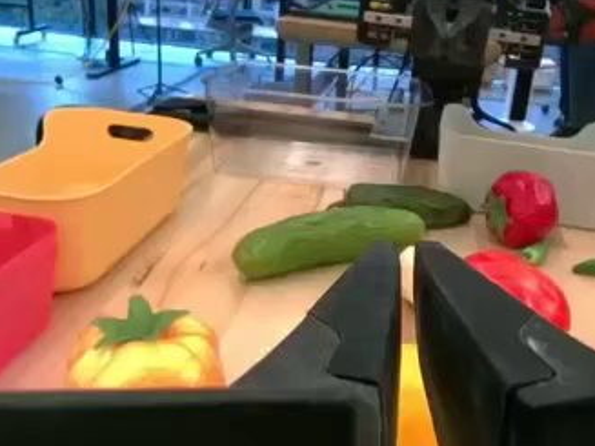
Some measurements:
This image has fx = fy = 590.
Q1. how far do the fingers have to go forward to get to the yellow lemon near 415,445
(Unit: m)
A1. Around 0.122 metres.

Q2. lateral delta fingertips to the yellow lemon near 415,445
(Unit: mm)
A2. 20 millimetres right.

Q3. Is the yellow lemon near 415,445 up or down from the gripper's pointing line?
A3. Down.

